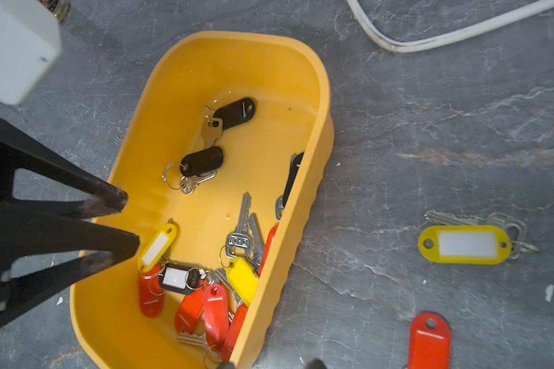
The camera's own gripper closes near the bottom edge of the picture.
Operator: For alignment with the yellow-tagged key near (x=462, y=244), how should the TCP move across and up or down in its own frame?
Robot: Right 11.8 centimeters; down 2.1 centimeters
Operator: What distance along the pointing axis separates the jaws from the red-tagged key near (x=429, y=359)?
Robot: Around 6.0 centimeters
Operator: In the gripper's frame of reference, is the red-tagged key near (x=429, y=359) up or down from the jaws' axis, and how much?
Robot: Down 7.6 centimeters
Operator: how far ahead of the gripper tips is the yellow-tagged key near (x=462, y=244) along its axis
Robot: Around 9.3 centimeters
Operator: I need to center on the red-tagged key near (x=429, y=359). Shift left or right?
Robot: Right
